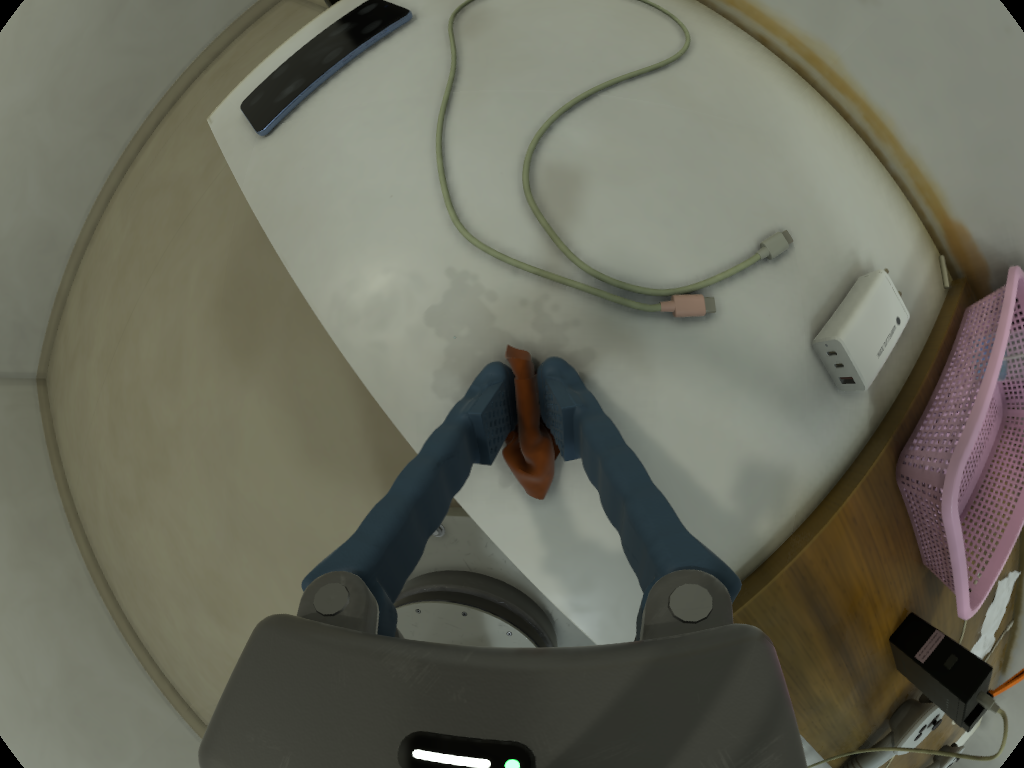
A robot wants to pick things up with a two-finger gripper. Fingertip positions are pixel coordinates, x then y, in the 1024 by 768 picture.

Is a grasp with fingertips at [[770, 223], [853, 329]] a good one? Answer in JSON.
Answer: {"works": false, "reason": "finger_hits_object"}

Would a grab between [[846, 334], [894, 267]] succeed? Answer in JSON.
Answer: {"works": false, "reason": "finger_hits_object"}

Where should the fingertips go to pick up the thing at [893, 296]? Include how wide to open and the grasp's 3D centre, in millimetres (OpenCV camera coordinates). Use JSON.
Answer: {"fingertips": [[821, 279], [881, 378]], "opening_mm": 77, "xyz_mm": [204, -32, 155]}

